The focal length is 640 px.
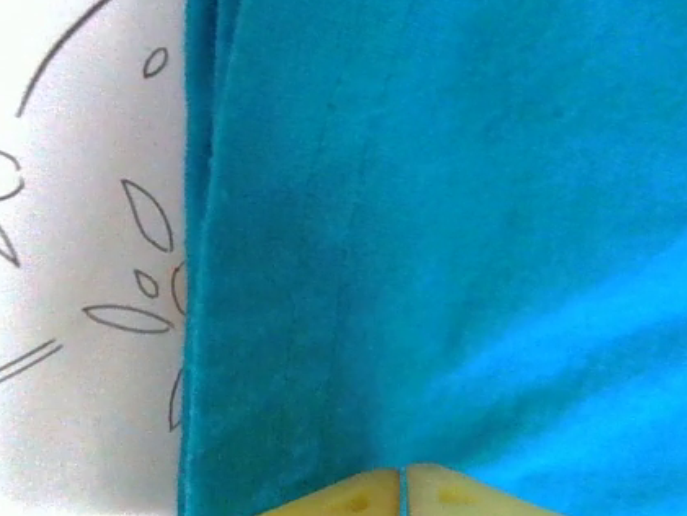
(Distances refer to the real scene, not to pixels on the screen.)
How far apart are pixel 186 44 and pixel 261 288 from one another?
1.21 inches

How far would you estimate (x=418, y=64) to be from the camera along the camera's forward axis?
7.7 centimetres

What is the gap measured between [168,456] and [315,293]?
0.036m

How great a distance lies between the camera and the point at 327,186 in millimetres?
79

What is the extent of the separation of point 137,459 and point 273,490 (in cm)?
2.1

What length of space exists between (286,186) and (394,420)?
38 millimetres

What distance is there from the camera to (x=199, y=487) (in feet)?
0.291

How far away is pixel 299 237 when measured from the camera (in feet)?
0.265

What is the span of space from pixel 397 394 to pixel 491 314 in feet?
0.058

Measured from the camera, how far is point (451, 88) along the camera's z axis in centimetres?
7.9

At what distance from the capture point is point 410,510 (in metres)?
0.076

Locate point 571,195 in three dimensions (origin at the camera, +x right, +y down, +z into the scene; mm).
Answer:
(32, -9, 86)

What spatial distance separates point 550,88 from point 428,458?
56mm

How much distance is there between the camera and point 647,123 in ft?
0.279

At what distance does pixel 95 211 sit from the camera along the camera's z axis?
82mm

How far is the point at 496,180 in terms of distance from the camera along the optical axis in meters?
0.083

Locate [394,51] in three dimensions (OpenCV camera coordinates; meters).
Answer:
(0.006, -0.025, 0.076)

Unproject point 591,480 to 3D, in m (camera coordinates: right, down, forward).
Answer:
(0.042, 0.038, 0.104)
